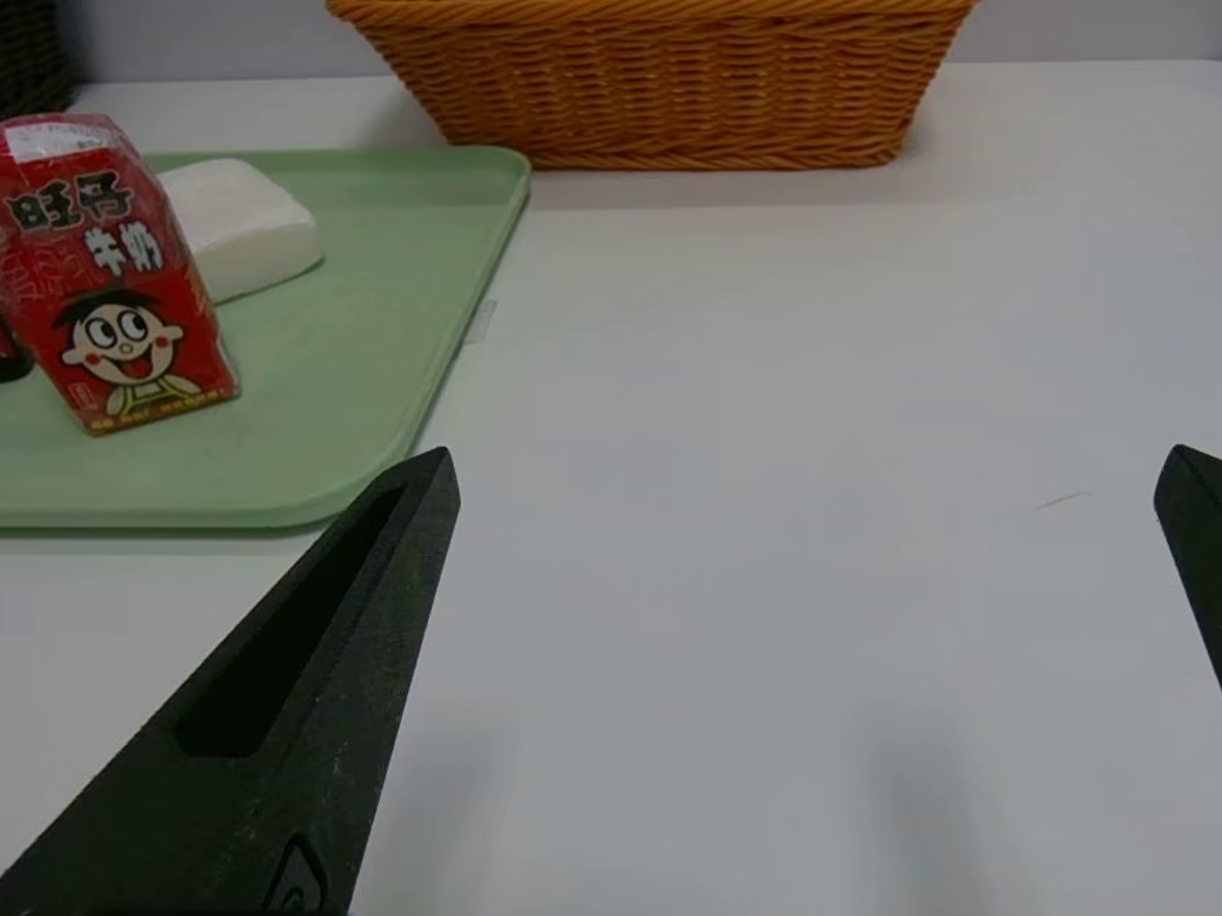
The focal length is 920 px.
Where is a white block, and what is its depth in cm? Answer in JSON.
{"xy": [247, 224], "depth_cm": 36.1}
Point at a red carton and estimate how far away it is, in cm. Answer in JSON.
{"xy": [53, 203], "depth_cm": 25.7}
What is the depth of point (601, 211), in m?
0.425
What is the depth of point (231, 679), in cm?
8.0
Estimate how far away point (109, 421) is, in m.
0.301
